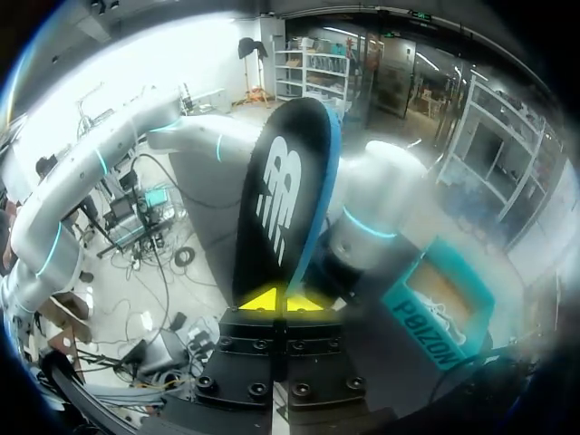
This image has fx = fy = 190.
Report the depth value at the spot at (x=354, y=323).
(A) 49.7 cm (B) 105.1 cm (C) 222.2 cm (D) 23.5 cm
(A)
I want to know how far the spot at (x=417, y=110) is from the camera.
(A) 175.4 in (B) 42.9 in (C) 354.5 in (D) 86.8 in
(A)
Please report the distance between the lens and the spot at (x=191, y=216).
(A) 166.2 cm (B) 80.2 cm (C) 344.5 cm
(B)
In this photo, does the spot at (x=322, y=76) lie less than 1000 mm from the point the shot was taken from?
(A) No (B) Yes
(A)
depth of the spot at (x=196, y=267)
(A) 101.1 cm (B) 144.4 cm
(B)
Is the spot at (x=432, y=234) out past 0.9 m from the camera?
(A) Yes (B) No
(A)
